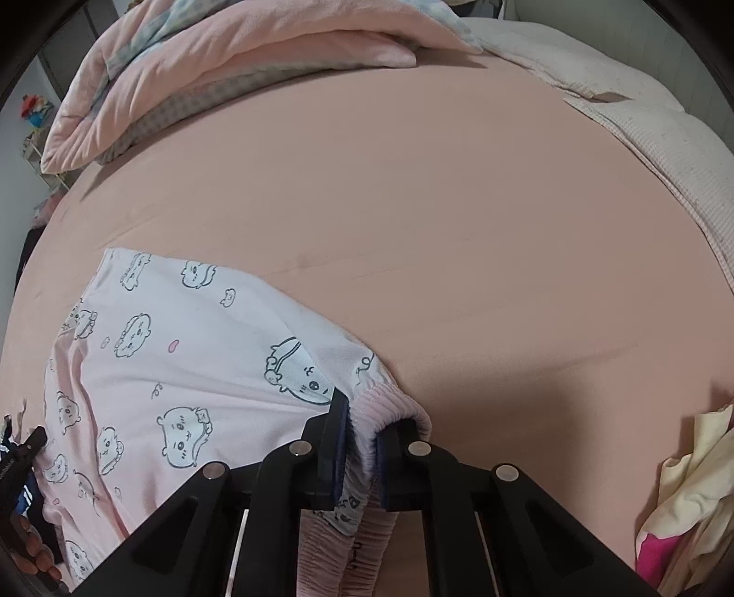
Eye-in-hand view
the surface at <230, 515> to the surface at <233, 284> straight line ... 0.115 m
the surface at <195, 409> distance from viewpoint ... 0.108 m
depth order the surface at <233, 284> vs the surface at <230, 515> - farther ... The surface at <233, 284>
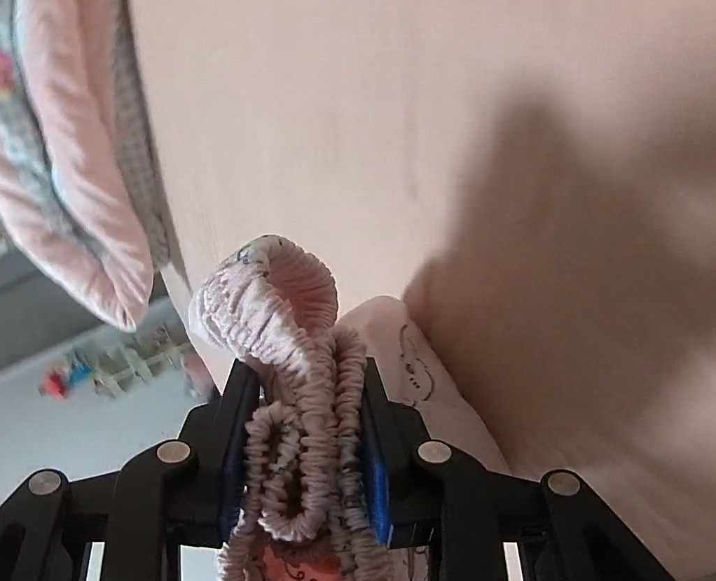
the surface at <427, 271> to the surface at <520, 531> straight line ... 0.139 m
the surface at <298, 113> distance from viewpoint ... 0.228 m
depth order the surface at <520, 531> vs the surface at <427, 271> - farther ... The surface at <427, 271>
